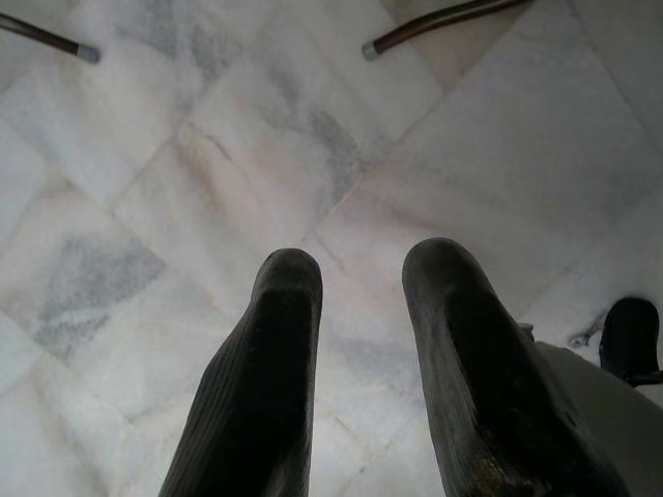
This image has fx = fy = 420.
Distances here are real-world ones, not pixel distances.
Q: The spot at pixel (364, 230) to the spot at pixel (566, 126), how far?
A: 337mm.
Q: Not the pixel distance, the real one: how far is the spot at pixel (443, 61) from the floor at (208, 155)?
A: 394mm.
Q: Estimate the camera's range to the floor at (208, 155).
A: 681mm.
Q: What's the camera's distance to the spot at pixel (60, 89)?
A: 702mm.
Q: For the log: distance between the spot at pixel (159, 212) and the spot at pixel (366, 164)?
A: 344mm.
